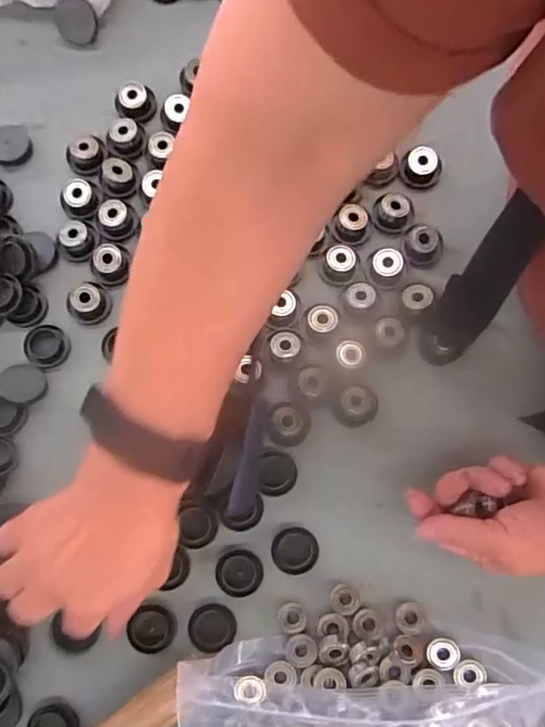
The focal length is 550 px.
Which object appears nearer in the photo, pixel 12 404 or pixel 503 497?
pixel 503 497

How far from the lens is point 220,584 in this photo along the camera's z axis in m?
0.350

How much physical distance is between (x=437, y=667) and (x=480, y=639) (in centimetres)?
3.4

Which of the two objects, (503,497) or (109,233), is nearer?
(503,497)

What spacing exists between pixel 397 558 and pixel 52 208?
0.375 metres

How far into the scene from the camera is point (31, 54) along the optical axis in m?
0.527

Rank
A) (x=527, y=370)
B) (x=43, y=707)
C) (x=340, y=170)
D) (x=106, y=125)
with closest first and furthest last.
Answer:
1. (x=340, y=170)
2. (x=43, y=707)
3. (x=527, y=370)
4. (x=106, y=125)

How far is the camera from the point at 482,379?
1.303 ft

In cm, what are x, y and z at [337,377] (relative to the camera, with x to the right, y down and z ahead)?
(4.8, 1.9, 40.0)

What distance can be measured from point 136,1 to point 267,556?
0.481 m

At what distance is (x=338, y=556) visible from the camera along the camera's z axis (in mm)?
361

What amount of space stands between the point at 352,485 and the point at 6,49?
0.463 metres

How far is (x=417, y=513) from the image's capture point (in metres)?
0.344

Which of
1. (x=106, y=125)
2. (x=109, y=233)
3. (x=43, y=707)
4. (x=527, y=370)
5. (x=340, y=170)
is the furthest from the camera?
(x=106, y=125)

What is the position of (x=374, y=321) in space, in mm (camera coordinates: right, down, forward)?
(76, -21, 413)

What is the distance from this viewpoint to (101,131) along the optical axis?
0.493m

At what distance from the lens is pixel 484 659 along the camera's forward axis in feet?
1.076

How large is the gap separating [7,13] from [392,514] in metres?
0.527

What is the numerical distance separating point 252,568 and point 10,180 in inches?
14.16

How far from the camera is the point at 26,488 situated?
14.91 inches

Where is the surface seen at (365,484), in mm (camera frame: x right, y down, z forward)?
(68, 92, 377)

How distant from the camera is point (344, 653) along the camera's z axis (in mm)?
326

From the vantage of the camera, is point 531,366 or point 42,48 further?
point 42,48
